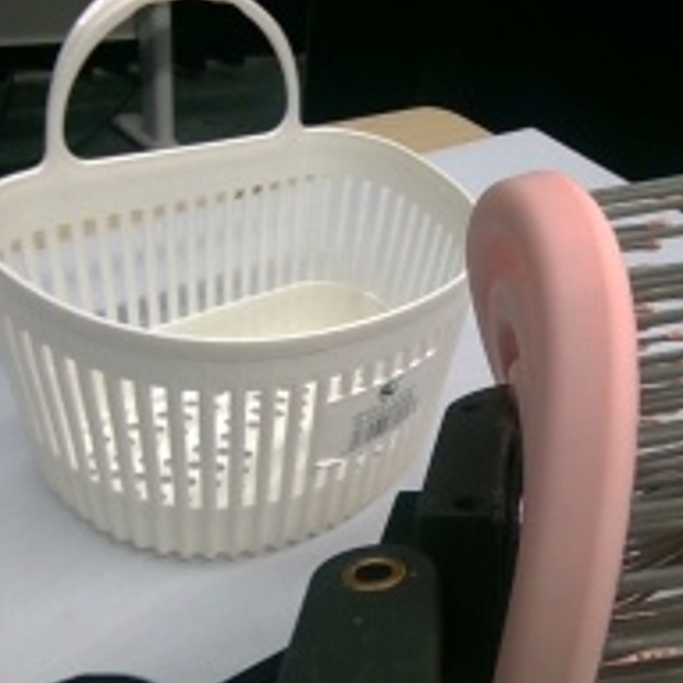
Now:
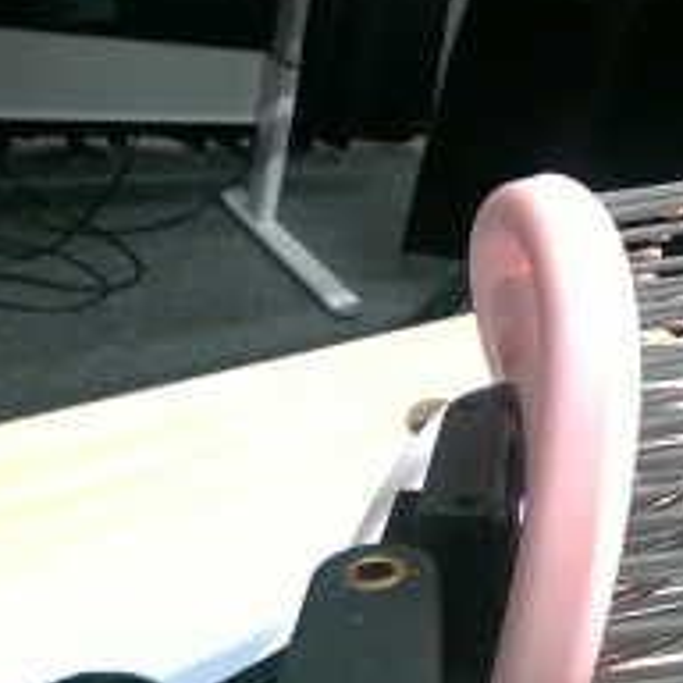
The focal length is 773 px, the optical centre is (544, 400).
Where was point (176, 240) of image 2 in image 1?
hidden
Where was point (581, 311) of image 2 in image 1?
moved
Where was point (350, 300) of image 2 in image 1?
hidden
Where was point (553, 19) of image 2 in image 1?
out of view
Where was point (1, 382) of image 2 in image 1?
out of view
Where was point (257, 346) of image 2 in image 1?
hidden
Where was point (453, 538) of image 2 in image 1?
on the gripper
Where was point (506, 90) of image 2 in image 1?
out of view
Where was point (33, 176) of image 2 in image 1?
out of view
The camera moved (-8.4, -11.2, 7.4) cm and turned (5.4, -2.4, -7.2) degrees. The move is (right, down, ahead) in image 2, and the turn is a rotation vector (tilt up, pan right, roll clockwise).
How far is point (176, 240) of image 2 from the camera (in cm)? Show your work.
Same point in image 1: hidden, so can't triangulate
Depth ≈ 159.6 cm
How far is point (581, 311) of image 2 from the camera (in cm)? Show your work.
Same point in image 1: it moved, so can't triangulate
Depth ≈ 6.7 cm
